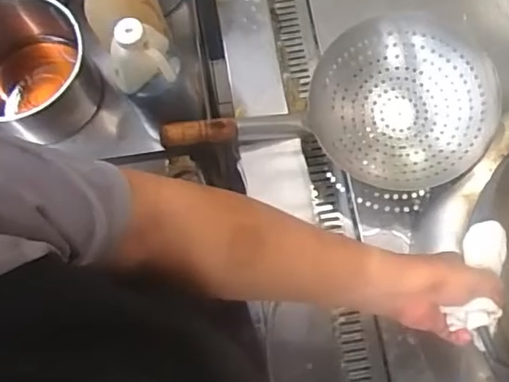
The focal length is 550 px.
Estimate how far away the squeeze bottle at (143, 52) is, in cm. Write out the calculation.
Endpoints: (133, 18), (133, 95)
True size ≈ 8.4 cm
Size in pixels = 95 - 18 = 77 px
Depth = focal length · true size / size in pixels = 550 · 8.4 / 77 = 60.0 cm
